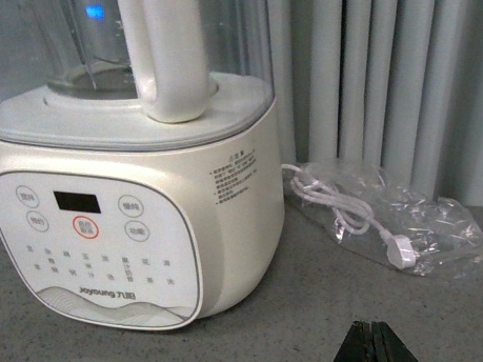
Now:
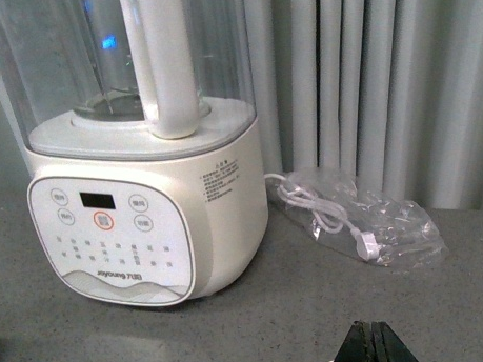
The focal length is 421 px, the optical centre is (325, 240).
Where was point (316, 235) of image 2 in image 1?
[339, 237]
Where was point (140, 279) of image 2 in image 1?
[133, 298]
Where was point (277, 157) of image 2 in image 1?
[291, 146]
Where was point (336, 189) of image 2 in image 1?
[361, 184]
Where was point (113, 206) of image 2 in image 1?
[97, 210]
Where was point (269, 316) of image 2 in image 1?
[291, 340]
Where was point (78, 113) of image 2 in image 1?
[53, 88]
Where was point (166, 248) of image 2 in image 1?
[166, 262]
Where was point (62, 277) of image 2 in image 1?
[36, 293]
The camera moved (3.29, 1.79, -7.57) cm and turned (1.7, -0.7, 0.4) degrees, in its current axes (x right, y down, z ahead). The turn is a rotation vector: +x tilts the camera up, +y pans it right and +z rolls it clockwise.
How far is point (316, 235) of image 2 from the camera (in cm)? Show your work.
Match in image 1: (339, 237)
Lens distortion: small
With the camera's turn undone = (339, 237) rotated by (-1.7, 0.7, -0.4) degrees = (344, 249)
Shift in x = 344 - 316 = 28 px
Pixels from centre = 344 - 325 = 19 px
Depth = (focal length * move right - pixels from centre * move ahead) / shift = (421 * 3.29 - 19 * (-7.57)) / 28 = (1385.09 - (-143.83)) / 28 = 1528.92 / 28 = 54.6 cm
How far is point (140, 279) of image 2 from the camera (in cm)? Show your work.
Match in image 1: (133, 298)
Lens distortion: small
With the camera's turn undone = (133, 298) rotated by (-1.7, 0.7, -0.4) degrees = (139, 312)
Shift in y = 312 - 279 = 33 px
Pixels from centre = 312 - 240 = 72 px
Depth = (focal length * move down - pixels from centre * move ahead) / shift = (421 * 1.79 - 72 * (-7.57)) / 33 = (753.59 - (-545.04)) / 33 = 1298.63 / 33 = 39.4 cm
